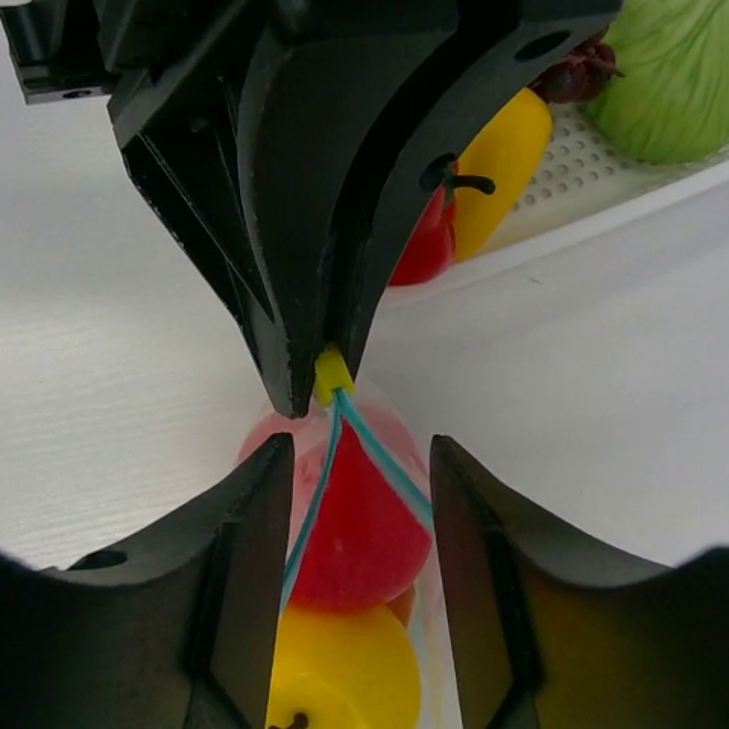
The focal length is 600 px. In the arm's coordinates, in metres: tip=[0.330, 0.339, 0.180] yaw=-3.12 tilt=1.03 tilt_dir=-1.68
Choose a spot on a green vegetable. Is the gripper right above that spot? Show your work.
Green vegetable: at (696, 56)
Where the gripper would land: (294, 455)
Error right in the image ≈ 0.188 m
Error up in the image ≈ 0.194 m
Image right, in the arm's axes = (cos(yaw), sin(yaw)) = (cos(-3.12), sin(-3.12)) = (-1.000, -0.022)
Image up, in the arm's axes = (-sin(yaw), cos(yaw)) = (0.022, -1.000)
Move = error right × image right + error up × image up = 0.188 × (-1.000, -0.022) + 0.194 × (0.022, -1.000) = (-0.184, -0.198) m
Target = tip + move = (0.330, 0.339) + (-0.184, -0.198) = (0.146, 0.141) m
Length of the move = √((-0.184)² + (-0.198)²) = 0.270 m
Lined up (within 0.02 m)? 0.270 ≥ 0.02, so no
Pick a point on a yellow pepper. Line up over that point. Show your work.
Yellow pepper: at (506, 151)
Where the gripper would land: (294, 455)
Error right in the image ≈ 0.089 m
Error up in the image ≈ 0.138 m
Image right, in the arm's axes = (cos(yaw), sin(yaw)) = (cos(-3.12), sin(-3.12)) = (-1.000, -0.022)
Image up, in the arm's axes = (-sin(yaw), cos(yaw)) = (0.022, -1.000)
Move = error right × image right + error up × image up = 0.089 × (-1.000, -0.022) + 0.138 × (0.022, -1.000) = (-0.086, -0.140) m
Target = tip + move = (0.330, 0.339) + (-0.086, -0.140) = (0.244, 0.199) m
Length of the move = √((-0.086)² + (-0.140)²) = 0.164 m
Lined up before the move (within 0.02 m)? 0.164 ≥ 0.02, so no
